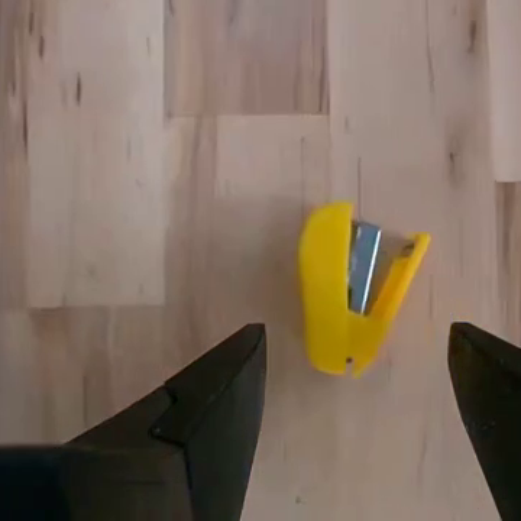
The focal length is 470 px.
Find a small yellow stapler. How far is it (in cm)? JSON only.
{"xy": [358, 262], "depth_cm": 11.1}
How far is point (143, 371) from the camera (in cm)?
12.1
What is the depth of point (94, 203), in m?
0.123
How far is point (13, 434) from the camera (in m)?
0.119
